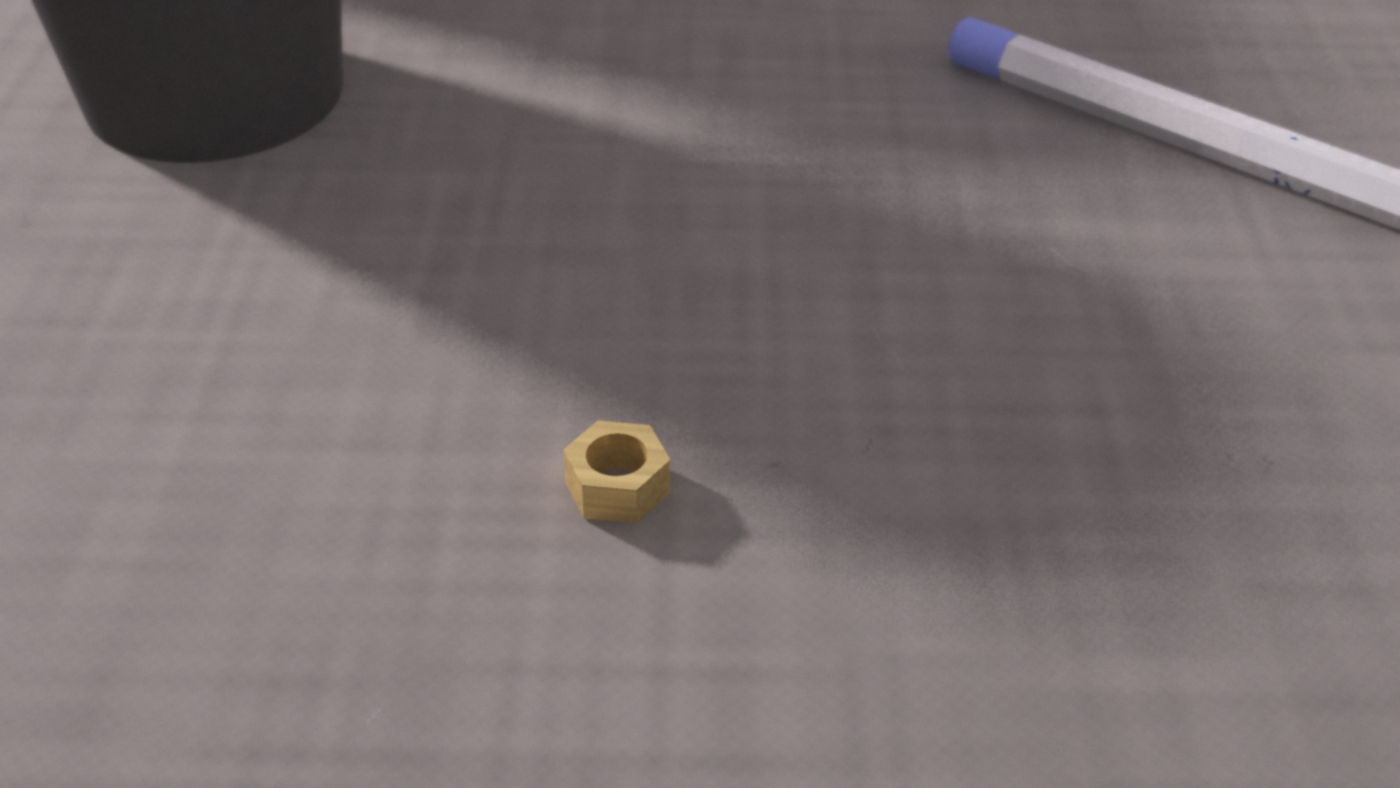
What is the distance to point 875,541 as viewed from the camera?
0.211m

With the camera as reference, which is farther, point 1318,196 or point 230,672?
point 1318,196

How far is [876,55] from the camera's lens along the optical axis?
1.014 feet

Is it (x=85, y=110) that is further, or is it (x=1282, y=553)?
(x=85, y=110)

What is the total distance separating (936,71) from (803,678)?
0.500ft

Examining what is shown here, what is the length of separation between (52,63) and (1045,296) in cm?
19.5

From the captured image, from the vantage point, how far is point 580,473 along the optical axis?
21.0cm

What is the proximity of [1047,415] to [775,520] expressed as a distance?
0.047 metres

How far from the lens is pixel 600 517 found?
213mm

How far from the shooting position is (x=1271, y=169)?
273mm

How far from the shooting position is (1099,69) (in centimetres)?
28.9

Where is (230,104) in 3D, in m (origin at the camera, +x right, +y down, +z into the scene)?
(-0.082, -0.050, 0.271)

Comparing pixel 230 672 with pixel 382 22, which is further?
pixel 382 22

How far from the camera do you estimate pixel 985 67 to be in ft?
0.982

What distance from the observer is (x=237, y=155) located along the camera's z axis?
279 mm

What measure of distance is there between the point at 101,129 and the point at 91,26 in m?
0.026

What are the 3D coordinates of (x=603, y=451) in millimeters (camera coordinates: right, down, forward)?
(-14, 8, 218)
